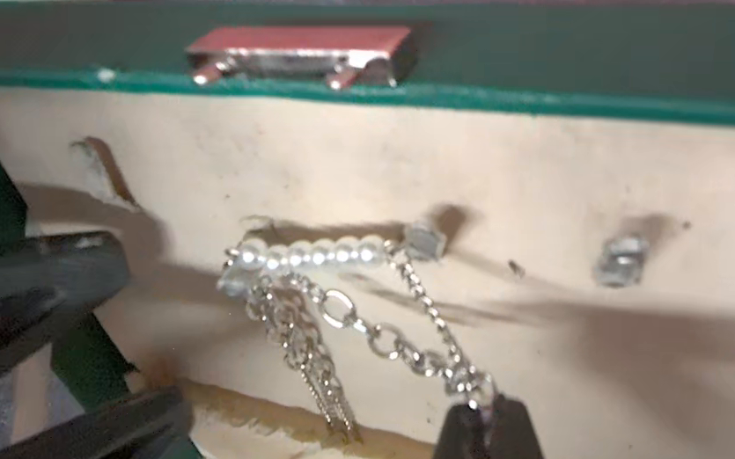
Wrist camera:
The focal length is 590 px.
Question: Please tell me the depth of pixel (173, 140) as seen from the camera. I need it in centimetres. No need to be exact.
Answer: 14

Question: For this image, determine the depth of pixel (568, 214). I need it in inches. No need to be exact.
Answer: 4

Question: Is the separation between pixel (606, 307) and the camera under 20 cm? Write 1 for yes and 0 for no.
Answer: 1

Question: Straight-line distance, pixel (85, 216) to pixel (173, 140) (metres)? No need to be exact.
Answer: 0.05

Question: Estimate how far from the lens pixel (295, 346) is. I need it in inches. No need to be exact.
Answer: 7

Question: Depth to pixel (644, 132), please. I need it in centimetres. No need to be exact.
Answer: 8

